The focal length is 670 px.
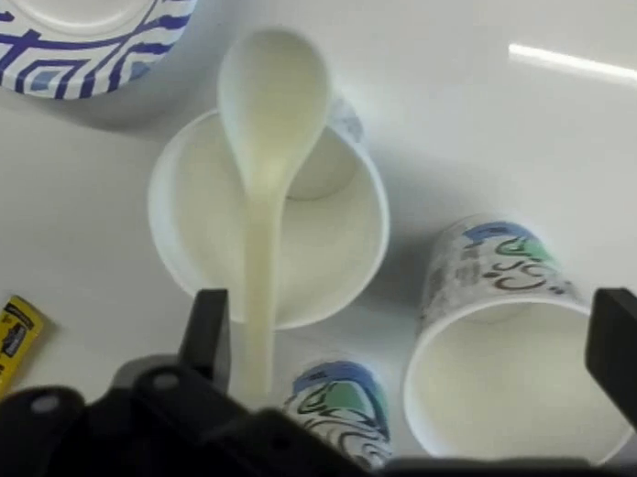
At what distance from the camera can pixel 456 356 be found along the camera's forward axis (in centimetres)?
31.8

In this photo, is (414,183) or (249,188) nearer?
(249,188)

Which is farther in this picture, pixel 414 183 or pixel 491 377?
pixel 414 183

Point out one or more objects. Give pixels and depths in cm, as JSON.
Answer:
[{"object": "pale spoon", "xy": [261, 197], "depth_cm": 22.2}]

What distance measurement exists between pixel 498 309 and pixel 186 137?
198 millimetres

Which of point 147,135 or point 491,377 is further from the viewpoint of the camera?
point 147,135

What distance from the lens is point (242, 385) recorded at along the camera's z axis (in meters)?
0.41

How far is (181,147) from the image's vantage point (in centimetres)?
23.8

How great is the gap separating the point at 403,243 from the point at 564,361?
0.10 m

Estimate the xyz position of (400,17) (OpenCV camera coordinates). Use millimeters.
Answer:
(38, -104, 317)

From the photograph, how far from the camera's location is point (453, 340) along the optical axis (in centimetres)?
32.7

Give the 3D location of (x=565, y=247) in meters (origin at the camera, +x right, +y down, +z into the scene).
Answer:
(0.127, 0.005, 0.352)

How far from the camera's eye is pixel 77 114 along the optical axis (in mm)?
350

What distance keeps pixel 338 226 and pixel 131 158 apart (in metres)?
0.13

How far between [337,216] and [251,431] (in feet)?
0.75

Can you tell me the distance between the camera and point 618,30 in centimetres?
30.9

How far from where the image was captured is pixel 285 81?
0.21 metres

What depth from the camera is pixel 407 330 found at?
14.97 inches
